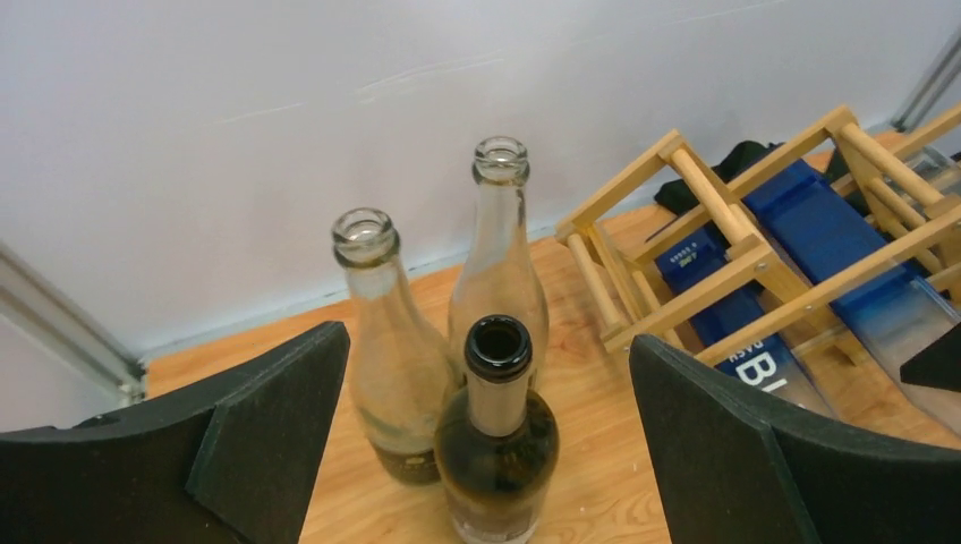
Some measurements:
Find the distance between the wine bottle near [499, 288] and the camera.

That's 13.1 inches.

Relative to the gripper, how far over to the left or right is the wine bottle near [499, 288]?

Roughly 0.2 inches to the right.

